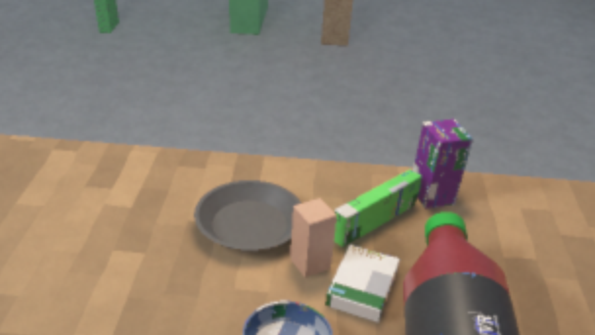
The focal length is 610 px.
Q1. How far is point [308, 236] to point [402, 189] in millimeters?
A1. 114

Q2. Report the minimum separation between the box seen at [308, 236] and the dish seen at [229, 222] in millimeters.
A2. 6

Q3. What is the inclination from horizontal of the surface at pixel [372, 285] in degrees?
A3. 0

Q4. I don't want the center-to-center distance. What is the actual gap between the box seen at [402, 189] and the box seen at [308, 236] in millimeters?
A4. 20

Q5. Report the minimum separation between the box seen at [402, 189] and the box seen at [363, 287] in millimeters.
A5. 10

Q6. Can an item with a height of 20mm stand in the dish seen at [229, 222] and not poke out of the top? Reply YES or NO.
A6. NO

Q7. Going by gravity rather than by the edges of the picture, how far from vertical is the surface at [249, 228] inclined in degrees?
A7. 90

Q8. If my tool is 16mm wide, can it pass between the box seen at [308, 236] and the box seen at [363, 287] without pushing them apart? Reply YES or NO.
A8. NO

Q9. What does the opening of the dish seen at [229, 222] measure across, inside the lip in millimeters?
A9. 84

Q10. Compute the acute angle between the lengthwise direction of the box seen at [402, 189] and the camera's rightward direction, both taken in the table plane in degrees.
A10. 42

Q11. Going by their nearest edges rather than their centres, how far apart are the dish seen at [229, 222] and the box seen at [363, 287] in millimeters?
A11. 42

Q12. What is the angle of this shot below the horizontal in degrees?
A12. 34

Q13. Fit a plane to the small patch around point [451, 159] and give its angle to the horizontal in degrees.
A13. 90

